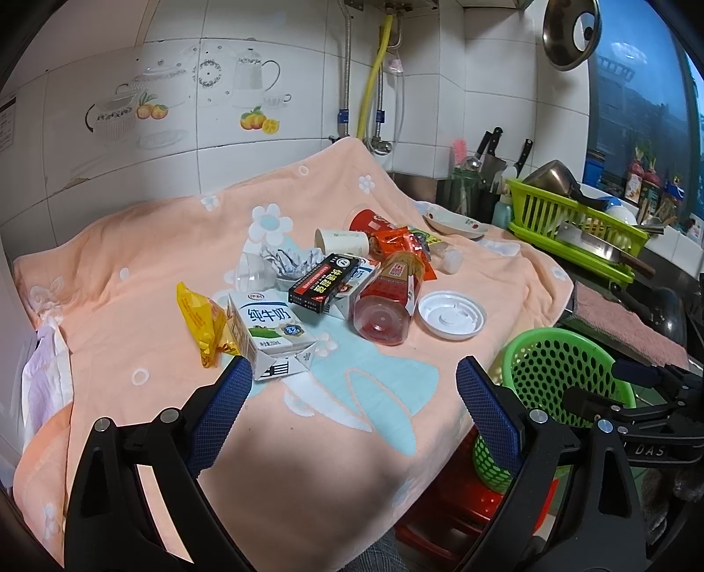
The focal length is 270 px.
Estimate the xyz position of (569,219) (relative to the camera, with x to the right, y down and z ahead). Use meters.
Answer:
(0.521, -0.157, 0.493)

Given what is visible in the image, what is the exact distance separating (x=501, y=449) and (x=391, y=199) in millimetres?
617

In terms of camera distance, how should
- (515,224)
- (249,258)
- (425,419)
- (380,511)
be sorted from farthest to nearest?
1. (515,224)
2. (249,258)
3. (425,419)
4. (380,511)

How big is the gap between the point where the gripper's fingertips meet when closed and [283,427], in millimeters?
137

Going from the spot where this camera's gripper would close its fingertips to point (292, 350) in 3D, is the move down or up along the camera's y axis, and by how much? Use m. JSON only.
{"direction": "down", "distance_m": 0.028}

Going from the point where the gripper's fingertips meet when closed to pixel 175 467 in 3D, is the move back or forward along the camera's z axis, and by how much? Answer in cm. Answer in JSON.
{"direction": "back", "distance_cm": 8.4}

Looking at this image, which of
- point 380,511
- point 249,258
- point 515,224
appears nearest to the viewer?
point 380,511

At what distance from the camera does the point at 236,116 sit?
1.455 ft

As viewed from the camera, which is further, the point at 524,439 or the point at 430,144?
the point at 430,144

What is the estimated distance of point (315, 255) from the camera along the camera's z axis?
1.224 ft

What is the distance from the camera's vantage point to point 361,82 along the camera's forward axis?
61.9cm

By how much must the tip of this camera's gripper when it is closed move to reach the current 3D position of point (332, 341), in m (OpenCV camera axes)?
(-0.026, 0.033, 0.186)

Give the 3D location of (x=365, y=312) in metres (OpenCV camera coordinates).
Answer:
(0.012, 0.031, 0.299)

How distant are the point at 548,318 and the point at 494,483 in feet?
1.051

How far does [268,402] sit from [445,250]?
1.260 feet

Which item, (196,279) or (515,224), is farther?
(515,224)

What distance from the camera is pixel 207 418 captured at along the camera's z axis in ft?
0.236

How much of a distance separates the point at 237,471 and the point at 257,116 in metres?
0.613

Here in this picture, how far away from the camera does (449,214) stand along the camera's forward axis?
2.476ft

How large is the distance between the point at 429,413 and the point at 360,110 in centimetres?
74.7

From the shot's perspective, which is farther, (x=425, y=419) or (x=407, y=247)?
(x=407, y=247)

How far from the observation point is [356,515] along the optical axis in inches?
5.75

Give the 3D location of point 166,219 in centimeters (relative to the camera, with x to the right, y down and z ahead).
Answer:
(-34.5, -11.9, 40.1)

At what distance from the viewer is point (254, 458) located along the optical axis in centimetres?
17.9

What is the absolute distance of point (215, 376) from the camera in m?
0.249

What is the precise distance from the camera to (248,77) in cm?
41.5

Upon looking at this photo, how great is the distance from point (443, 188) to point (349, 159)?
0.356 metres
